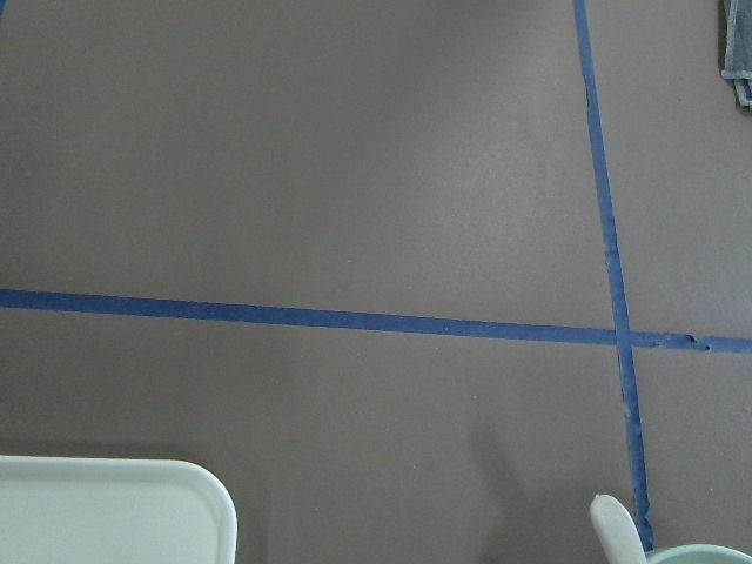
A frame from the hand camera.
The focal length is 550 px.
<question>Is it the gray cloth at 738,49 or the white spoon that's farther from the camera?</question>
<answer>The gray cloth.</answer>
